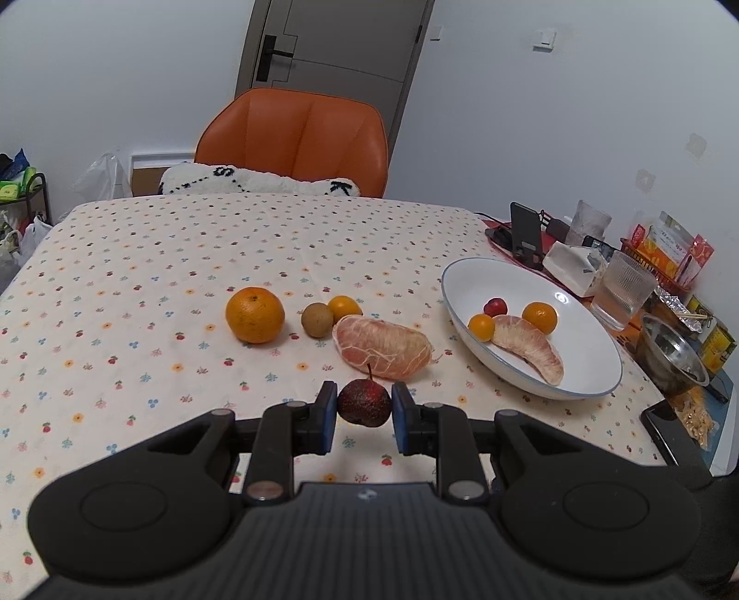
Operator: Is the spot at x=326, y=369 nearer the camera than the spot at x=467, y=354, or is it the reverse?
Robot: The spot at x=326, y=369.
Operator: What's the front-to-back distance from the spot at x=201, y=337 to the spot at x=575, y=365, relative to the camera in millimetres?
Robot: About 69 mm.
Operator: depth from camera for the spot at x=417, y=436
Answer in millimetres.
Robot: About 104 mm.
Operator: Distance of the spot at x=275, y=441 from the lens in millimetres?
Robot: About 81 mm.
